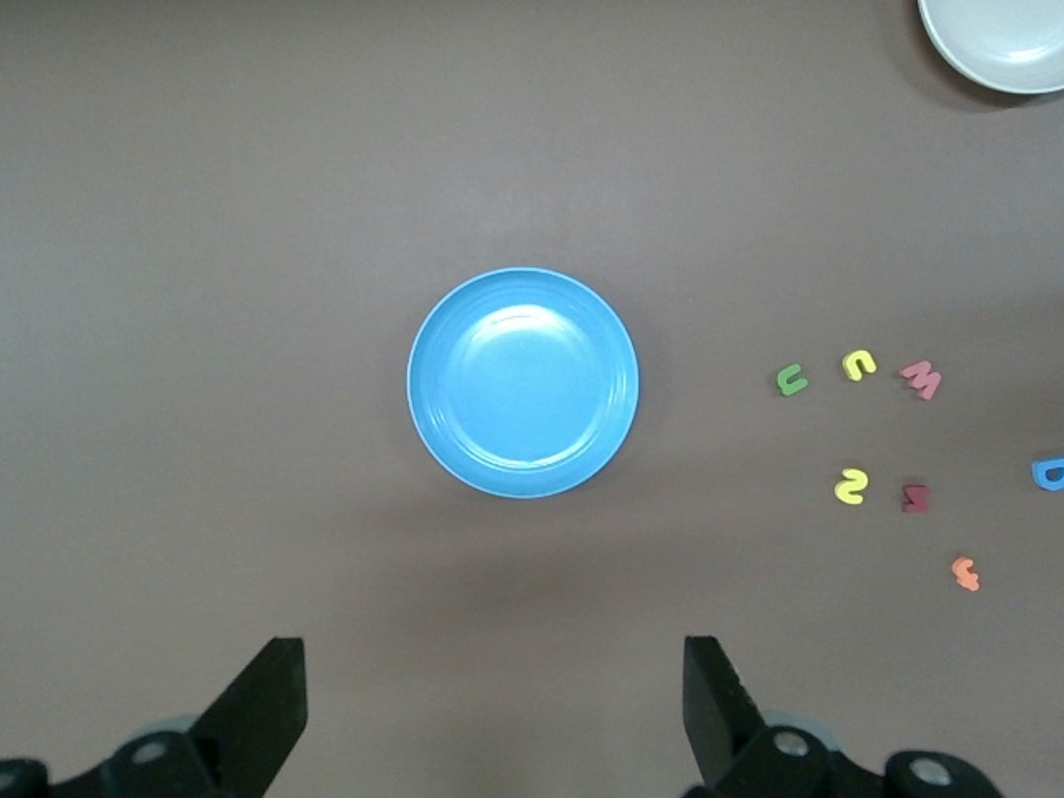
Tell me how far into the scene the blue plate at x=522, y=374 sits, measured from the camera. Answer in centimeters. Approximately 56.6 centimeters.
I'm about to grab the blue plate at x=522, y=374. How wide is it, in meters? Around 0.196 meters across.
